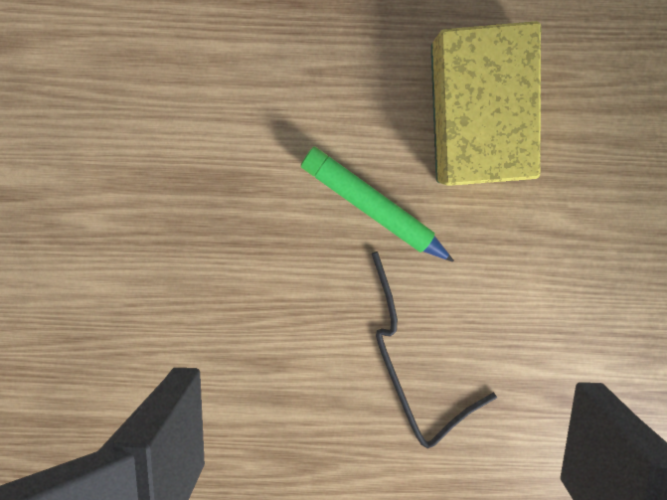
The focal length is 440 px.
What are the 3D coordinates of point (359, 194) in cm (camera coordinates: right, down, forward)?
(1.7, -3.7, 29.6)

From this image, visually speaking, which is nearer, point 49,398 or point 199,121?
point 199,121

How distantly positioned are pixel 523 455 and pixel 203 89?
0.365 meters

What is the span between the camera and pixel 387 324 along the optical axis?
332 mm

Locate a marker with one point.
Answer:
(373, 203)

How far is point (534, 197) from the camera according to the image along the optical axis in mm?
310

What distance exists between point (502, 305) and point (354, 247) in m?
0.118

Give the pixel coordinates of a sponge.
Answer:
[487,103]

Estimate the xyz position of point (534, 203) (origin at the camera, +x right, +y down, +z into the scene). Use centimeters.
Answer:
(14.2, -3.3, 31.1)

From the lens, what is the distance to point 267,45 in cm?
29.6

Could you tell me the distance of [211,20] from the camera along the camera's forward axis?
0.294 meters

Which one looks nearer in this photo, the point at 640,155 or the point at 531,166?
the point at 531,166

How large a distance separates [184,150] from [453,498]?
0.341 metres

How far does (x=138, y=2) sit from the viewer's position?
0.293m

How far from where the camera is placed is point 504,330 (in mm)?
330

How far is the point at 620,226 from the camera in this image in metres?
0.312

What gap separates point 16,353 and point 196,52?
264 millimetres

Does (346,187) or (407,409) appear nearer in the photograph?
(346,187)

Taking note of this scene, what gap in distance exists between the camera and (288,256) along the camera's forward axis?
0.324 m
